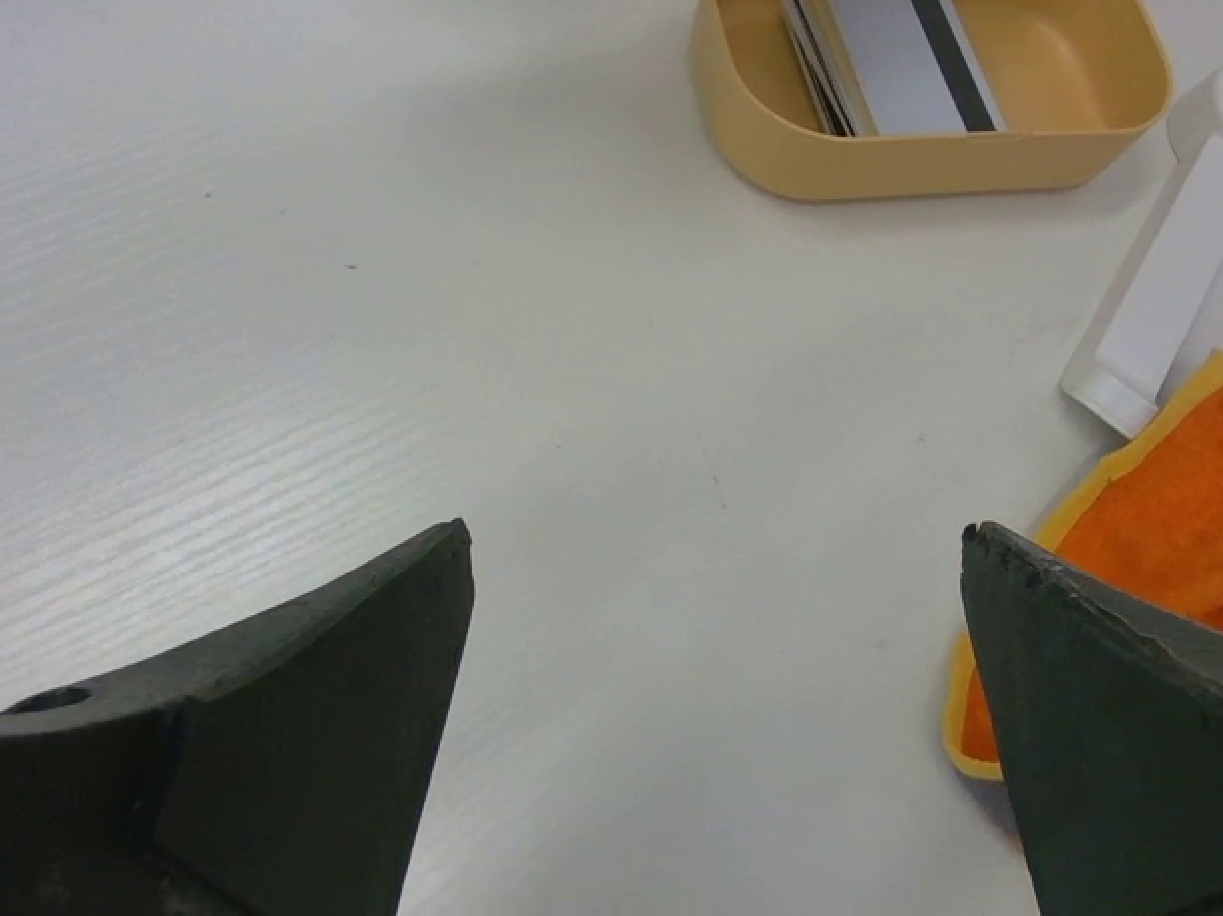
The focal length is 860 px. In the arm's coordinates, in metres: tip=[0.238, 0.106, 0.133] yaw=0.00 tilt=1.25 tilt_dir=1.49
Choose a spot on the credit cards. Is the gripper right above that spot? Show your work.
Credit cards: at (889, 44)
Where the gripper would land: (615, 632)
Offset right in the image ~ 0.088 m
Offset up in the image ~ 0.217 m
Image right, in the arm's axes = (cos(yaw), sin(yaw)) = (cos(0.00), sin(0.00)) = (1.000, 0.000)
Image up, in the arm's axes = (-sin(yaw), cos(yaw)) = (0.000, 1.000)
Move = offset right * image right + offset up * image up = 0.088 * (1.000, 0.000) + 0.217 * (0.000, 1.000) = (0.088, 0.217) m
New position = tip + move = (0.238, 0.106) + (0.088, 0.217) = (0.326, 0.323) m
Distance to move = sqrt(0.088**2 + 0.217**2) = 0.234 m
Lined up (within 0.02 m)? 0.234 >= 0.02, so no
